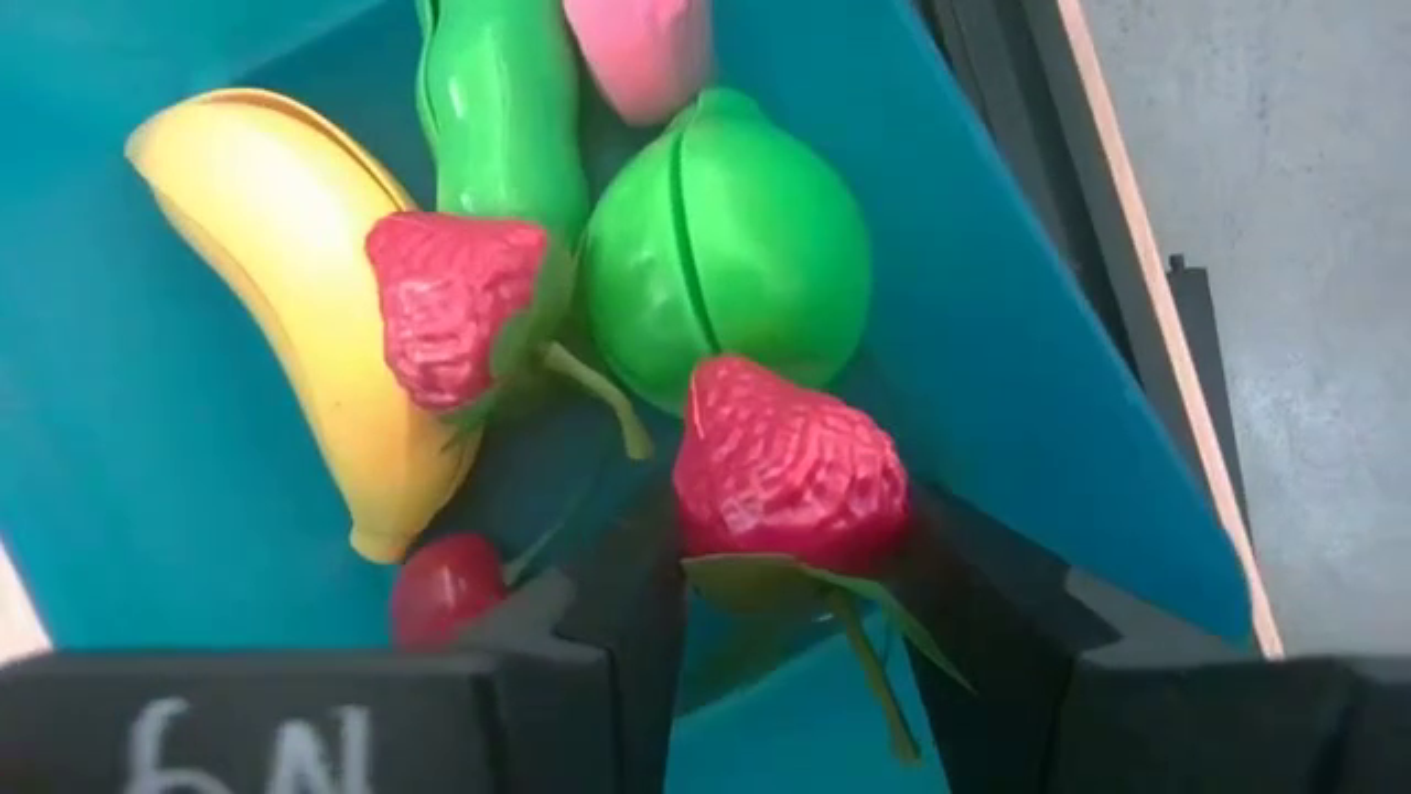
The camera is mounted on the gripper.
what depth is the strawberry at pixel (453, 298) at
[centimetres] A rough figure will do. 10 centimetres.
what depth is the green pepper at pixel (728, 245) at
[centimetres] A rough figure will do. 10 centimetres.
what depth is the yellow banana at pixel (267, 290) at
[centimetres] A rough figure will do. 11 centimetres.
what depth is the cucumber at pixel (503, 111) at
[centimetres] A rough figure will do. 12 centimetres.
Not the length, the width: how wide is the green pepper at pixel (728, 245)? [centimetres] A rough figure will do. 4 centimetres.
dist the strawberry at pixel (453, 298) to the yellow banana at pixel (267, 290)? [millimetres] 37 millimetres.
